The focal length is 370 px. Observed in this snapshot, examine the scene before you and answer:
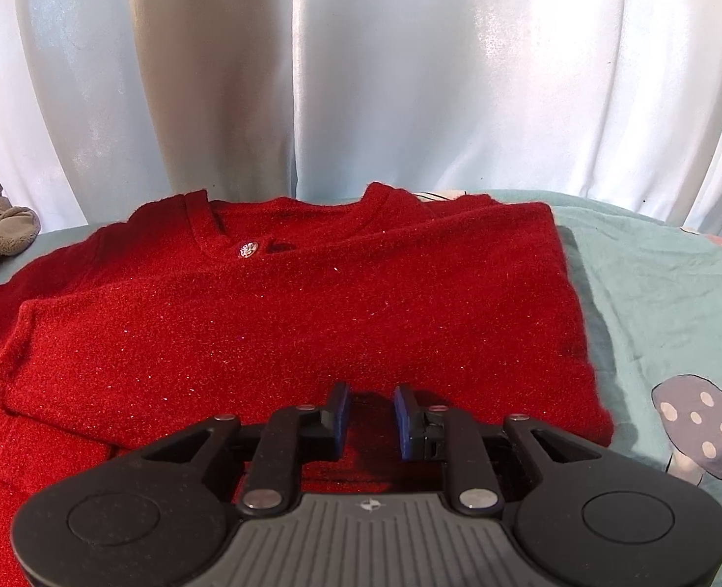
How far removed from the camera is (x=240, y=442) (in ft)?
0.26

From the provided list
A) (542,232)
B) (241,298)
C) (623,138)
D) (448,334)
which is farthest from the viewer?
(623,138)

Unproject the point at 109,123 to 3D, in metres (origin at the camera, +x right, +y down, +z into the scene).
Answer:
(-0.281, -0.191, 0.305)

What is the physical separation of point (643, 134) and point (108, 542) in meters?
0.48

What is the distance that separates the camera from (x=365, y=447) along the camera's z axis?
0.428 feet

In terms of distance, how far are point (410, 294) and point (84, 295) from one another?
22.7 centimetres

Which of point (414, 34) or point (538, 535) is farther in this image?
point (414, 34)

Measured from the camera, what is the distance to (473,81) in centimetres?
29.1

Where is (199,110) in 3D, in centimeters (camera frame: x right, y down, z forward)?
(-16.0, -18.2, 30.6)

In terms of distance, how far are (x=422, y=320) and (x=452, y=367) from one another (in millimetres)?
33

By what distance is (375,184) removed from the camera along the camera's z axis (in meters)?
0.31

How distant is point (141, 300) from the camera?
202mm

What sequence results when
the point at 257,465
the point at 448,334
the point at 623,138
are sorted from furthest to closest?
the point at 623,138 → the point at 448,334 → the point at 257,465

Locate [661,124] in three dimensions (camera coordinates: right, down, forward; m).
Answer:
(0.323, -0.189, 0.266)

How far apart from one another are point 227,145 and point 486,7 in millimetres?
285

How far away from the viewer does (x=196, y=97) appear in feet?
0.97

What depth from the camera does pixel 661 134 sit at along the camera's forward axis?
27.4 centimetres

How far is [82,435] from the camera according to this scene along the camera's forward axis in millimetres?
147

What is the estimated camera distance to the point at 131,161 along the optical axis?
34.2 cm

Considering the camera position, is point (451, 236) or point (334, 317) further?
point (451, 236)

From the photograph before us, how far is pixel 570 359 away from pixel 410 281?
0.10 m

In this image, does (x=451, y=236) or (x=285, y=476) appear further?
(x=451, y=236)

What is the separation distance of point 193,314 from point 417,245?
14.3 cm
